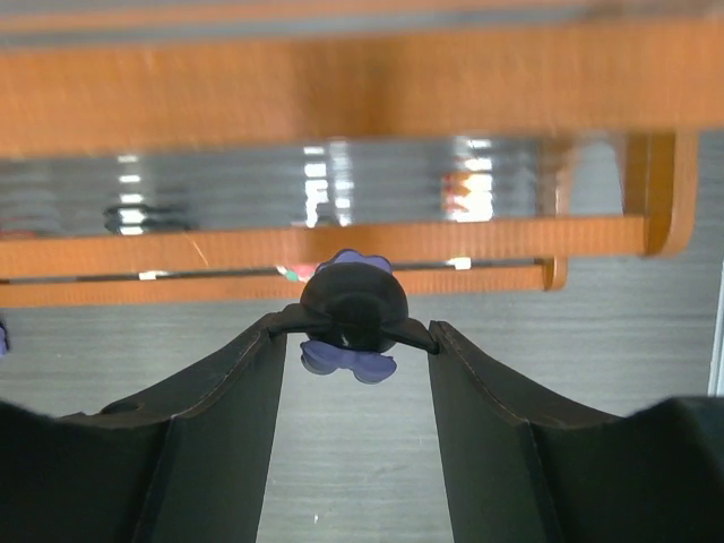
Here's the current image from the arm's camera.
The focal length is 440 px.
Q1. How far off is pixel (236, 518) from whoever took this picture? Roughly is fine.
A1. Roughly 9 cm

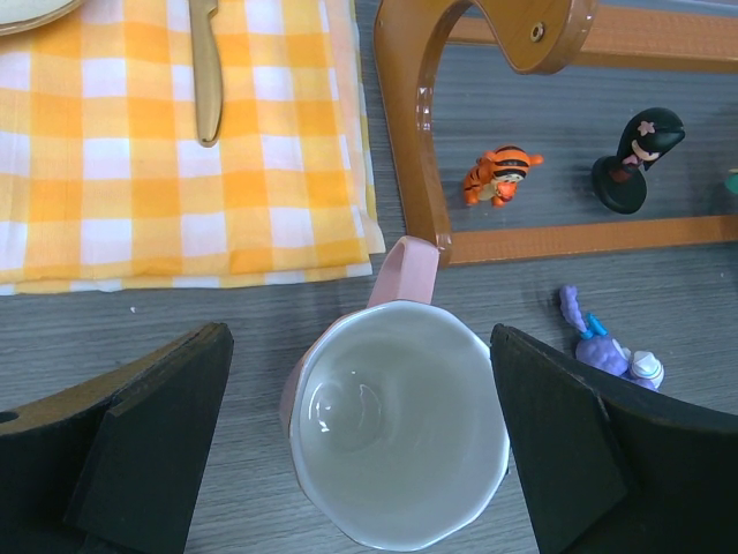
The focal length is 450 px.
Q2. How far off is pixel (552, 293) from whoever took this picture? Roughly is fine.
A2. Roughly 32 cm

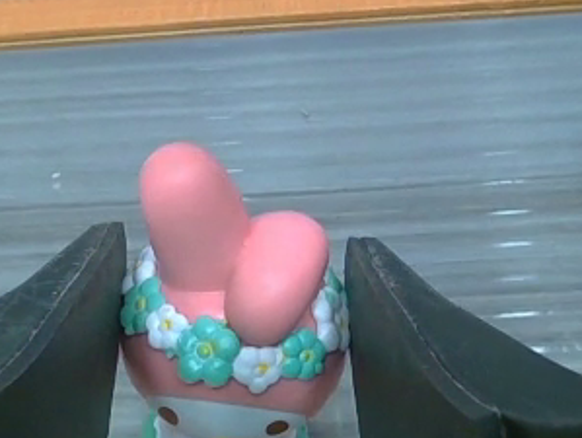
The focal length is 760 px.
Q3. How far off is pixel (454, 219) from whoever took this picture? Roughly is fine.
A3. Roughly 22 cm

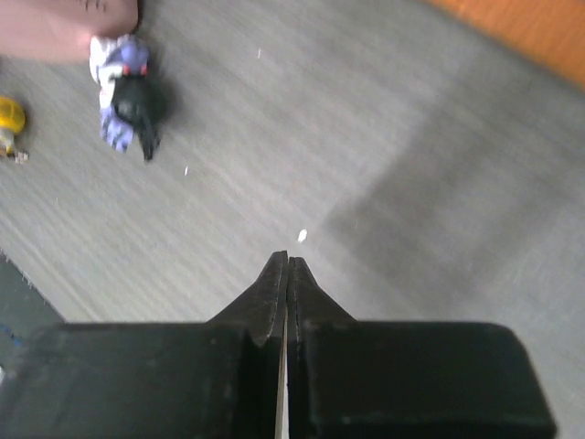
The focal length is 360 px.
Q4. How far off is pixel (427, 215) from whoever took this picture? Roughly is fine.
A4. Roughly 16 cm

